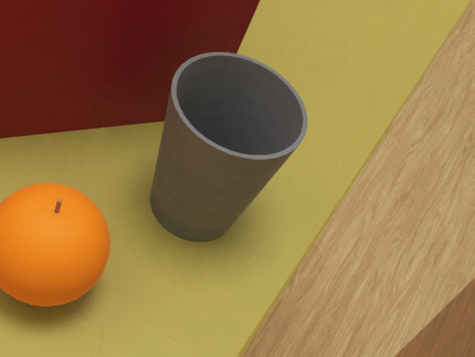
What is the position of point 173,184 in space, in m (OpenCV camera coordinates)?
(-0.039, 0.004, 0.499)

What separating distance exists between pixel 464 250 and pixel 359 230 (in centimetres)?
24.4

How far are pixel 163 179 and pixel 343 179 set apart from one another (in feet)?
0.555

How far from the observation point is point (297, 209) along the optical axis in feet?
1.920

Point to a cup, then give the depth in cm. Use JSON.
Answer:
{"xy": [232, 120], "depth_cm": 53.7}

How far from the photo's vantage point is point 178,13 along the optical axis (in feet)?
1.673

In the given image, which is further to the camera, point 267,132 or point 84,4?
point 267,132

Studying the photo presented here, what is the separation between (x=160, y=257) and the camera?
1.710 feet

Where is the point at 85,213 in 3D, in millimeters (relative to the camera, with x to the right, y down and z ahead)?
(-83, 19, 448)

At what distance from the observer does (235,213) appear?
0.515 metres

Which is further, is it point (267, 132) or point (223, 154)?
point (267, 132)

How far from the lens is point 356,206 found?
66.48 inches

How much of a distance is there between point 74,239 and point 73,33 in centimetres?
13.0

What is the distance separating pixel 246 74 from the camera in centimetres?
51.4

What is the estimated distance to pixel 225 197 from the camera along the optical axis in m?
0.490

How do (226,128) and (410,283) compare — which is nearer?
(226,128)

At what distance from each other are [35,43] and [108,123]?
0.337ft

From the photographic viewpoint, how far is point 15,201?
44.2 centimetres
